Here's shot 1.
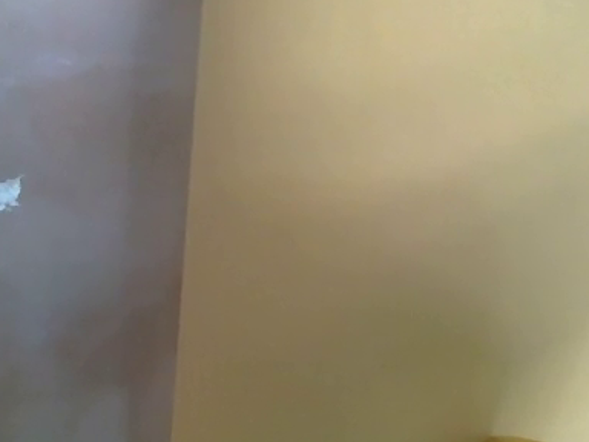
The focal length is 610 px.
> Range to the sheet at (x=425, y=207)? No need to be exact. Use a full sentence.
In camera coordinates, the sheet at (x=425, y=207) has a depth of 10 cm.
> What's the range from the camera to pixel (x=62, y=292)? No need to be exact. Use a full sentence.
The depth of pixel (x=62, y=292) is 9 cm.
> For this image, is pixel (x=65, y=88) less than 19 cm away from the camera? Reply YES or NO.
YES
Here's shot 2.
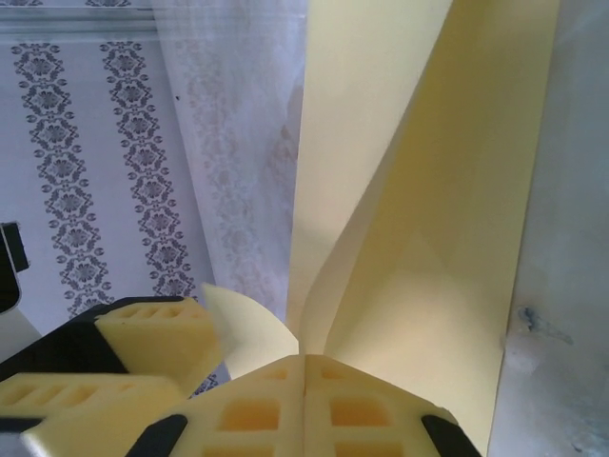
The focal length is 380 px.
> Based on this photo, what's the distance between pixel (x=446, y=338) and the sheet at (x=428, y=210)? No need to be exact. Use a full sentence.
The distance of pixel (x=446, y=338) from the sheet at (x=428, y=210) is about 4 cm.
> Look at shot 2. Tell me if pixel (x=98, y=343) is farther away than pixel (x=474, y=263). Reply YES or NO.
YES
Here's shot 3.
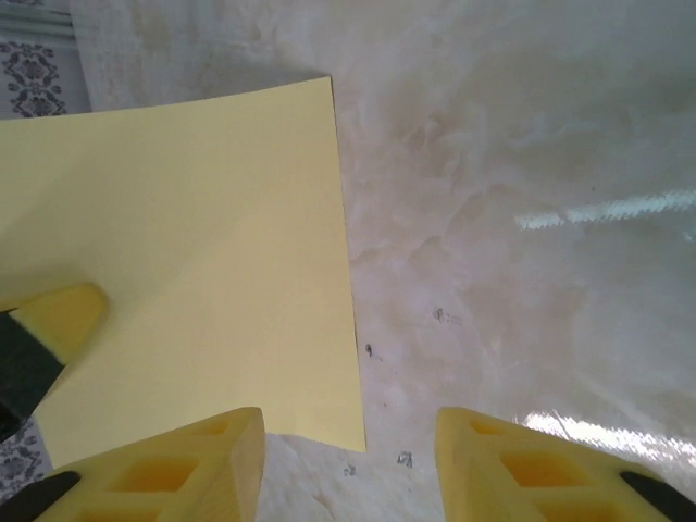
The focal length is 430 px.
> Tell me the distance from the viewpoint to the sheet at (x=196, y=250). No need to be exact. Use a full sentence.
The sheet at (x=196, y=250) sits 23 cm from the camera.
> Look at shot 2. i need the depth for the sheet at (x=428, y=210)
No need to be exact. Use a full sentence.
Seen from the camera, the sheet at (x=428, y=210) lies at a depth of 10 cm.
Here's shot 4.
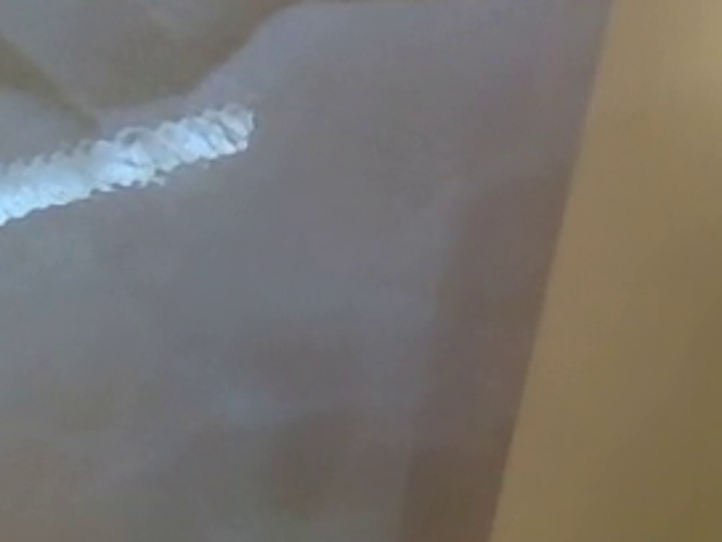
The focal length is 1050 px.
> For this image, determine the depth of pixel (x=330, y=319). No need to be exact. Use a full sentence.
Measured from the camera, pixel (x=330, y=319) is 9 cm away.
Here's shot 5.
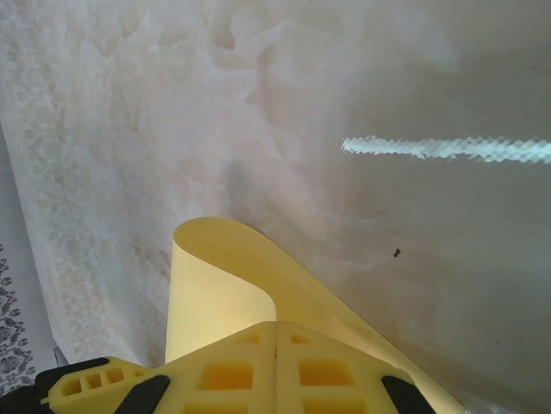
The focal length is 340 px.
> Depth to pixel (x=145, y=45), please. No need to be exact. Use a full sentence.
In camera coordinates, pixel (x=145, y=45) has a depth of 15 cm.
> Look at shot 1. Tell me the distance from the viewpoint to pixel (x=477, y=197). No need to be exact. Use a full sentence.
Along the camera's viewing axis, pixel (x=477, y=197) is 10 cm out.
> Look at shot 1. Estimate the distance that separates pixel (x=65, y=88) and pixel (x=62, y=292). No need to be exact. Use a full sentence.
Taking depth into account, pixel (x=65, y=88) and pixel (x=62, y=292) are 3 cm apart.
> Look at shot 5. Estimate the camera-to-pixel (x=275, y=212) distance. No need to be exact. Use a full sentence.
The distance between the lens and pixel (x=275, y=212) is 11 cm.
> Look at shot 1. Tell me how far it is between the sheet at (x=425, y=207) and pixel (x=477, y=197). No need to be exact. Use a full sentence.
The distance from the sheet at (x=425, y=207) to pixel (x=477, y=197) is 1 cm.
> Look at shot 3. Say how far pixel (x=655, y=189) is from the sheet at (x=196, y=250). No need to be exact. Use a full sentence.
The real-world distance between pixel (x=655, y=189) and the sheet at (x=196, y=250) is approximately 20 cm.
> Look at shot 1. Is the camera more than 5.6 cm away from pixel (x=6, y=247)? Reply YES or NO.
YES
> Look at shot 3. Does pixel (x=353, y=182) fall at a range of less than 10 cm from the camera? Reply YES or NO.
NO
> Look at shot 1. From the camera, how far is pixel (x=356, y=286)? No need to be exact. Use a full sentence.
Measured from the camera, pixel (x=356, y=286) is 10 cm away.
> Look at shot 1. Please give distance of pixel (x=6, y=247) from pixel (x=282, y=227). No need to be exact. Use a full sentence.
From pixel (x=6, y=247) to pixel (x=282, y=227) it is 4 cm.
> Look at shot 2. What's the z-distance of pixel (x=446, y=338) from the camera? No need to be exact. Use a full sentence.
The distance from the camera to pixel (x=446, y=338) is 10 cm.
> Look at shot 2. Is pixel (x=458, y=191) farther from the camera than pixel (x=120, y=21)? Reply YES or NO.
NO
